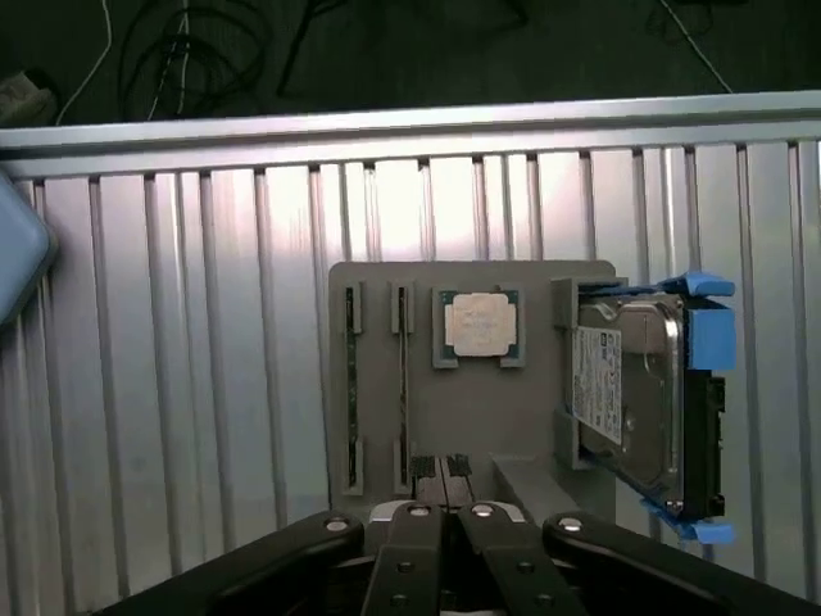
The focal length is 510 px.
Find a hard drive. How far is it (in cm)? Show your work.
Location: (648, 411)
Endpoints: (647, 294), (647, 497)
Span in pixels = 497 - 294 = 203 px
True span: about 9.8 cm
Depth = focal length * true span / span in pixels = 510 * 9.8 / 203 = 24.6 cm
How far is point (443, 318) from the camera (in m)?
0.350
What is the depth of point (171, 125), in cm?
35.9
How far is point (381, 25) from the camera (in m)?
1.169
